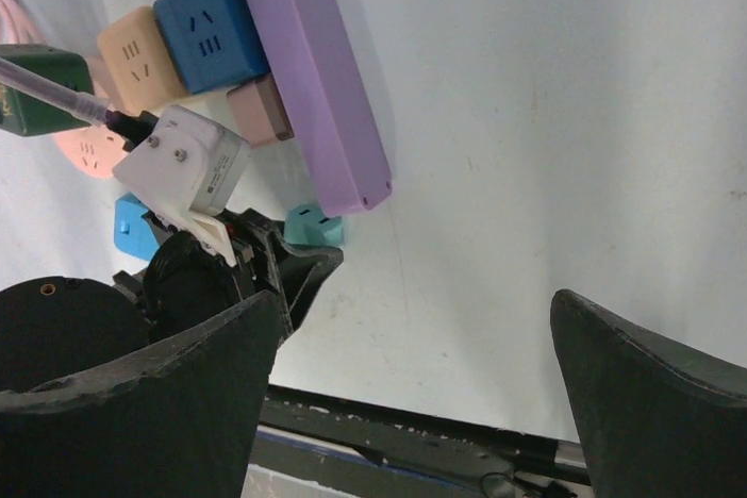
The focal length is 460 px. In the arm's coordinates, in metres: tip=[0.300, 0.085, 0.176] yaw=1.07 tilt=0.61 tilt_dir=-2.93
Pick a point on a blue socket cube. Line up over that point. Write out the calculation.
Blue socket cube: pixel (203, 16)
Spot straight below the gripper: (527, 166)
Offset right in the image ~ -0.181 m
Offset up in the image ~ 0.089 m
Image right, in the arm's axes = (cos(yaw), sin(yaw)) = (cos(1.07), sin(1.07)) = (0.480, 0.877)
Image up, in the arm's axes = (-sin(yaw), cos(yaw)) = (-0.877, 0.480)
Move = offset right * image right + offset up * image up = -0.181 * (0.480, 0.877) + 0.089 * (-0.877, 0.480) = (-0.165, -0.116) m
New position = tip + move = (0.300, 0.085) + (-0.165, -0.116) = (0.135, -0.031) m
Length of the move = sqrt((-0.165)**2 + (-0.116)**2) = 0.202 m
Lined up to begin with (within 0.02 m)? 0.202 >= 0.02, so no
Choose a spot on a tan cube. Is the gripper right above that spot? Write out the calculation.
Tan cube: pixel (131, 43)
Spot straight below the gripper: (527, 166)
Offset right in the image ~ -0.240 m
Offset up in the image ~ 0.075 m
Image right, in the arm's axes = (cos(yaw), sin(yaw)) = (cos(1.07), sin(1.07)) = (0.480, 0.877)
Image up, in the arm's axes = (-sin(yaw), cos(yaw)) = (-0.877, 0.480)
Move = offset right * image right + offset up * image up = -0.240 * (0.480, 0.877) + 0.075 * (-0.877, 0.480) = (-0.181, -0.174) m
New position = tip + move = (0.300, 0.085) + (-0.181, -0.174) = (0.119, -0.089) m
Length of the move = sqrt((-0.181)**2 + (-0.174)**2) = 0.251 m
Lined up (within 0.02 m)? 0.251 >= 0.02, so no
